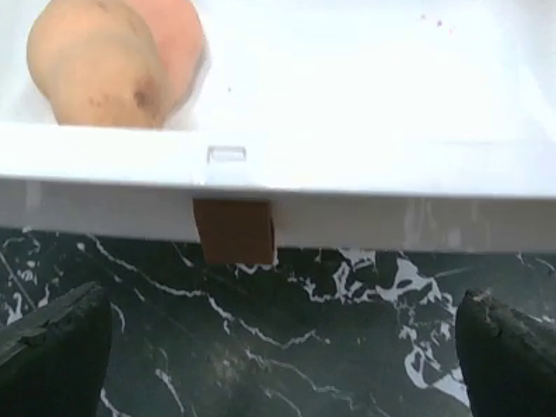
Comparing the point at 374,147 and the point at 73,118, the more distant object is the point at 73,118.
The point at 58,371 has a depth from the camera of 11 cm.
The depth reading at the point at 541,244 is 19 cm.
